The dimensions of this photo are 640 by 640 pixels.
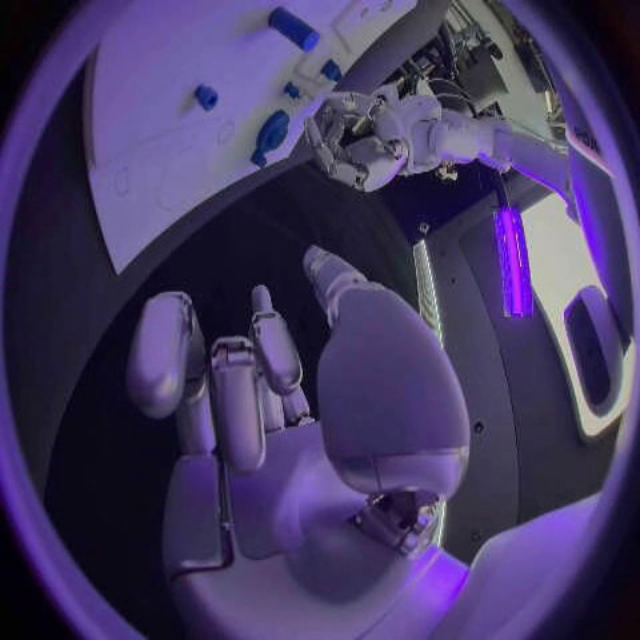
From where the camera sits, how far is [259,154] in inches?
9.32
